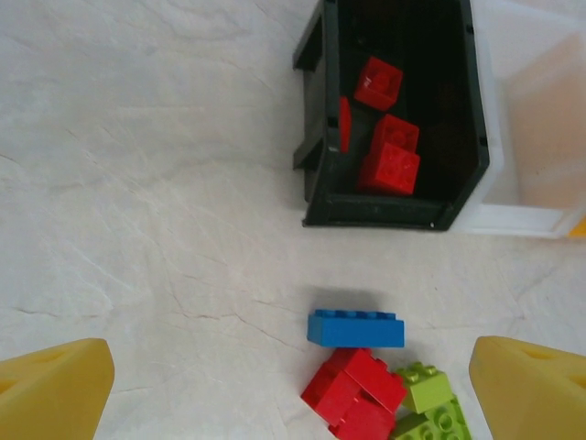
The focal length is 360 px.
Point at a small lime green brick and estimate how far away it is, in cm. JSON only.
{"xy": [428, 387], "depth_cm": 25.5}
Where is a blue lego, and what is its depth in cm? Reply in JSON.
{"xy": [349, 329], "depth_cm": 24.8}
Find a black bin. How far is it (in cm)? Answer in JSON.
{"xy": [424, 37], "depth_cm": 30.1}
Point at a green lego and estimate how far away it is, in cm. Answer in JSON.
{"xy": [442, 422], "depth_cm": 27.6}
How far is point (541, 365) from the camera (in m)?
0.072
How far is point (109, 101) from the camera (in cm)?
26.4
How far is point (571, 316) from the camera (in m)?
0.341
